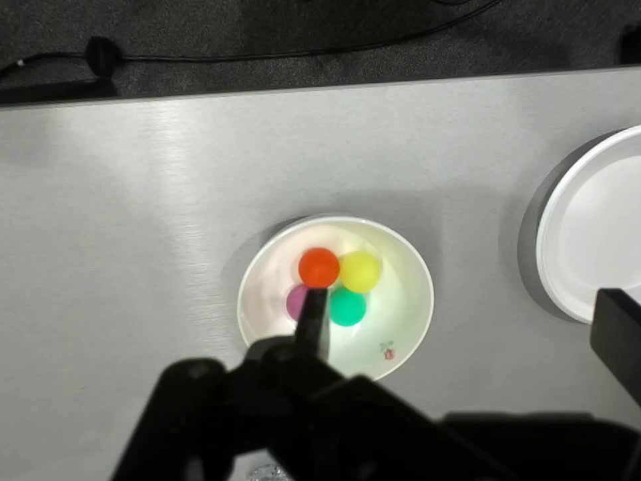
What's the z-distance of the spot at pixel (615, 426) from the camera? A rough figure will do.
89 mm, roughly.
What's the z-distance of the spot at pixel (409, 361) from the camera? A rough figure will do.
558 mm, roughly.
What's the z-distance of the spot at pixel (96, 415) from the camera? A rough figure will do.
562 mm, roughly.
What's the z-distance of the spot at pixel (515, 99) from the camera? A rough figure will do.
450 mm, roughly.
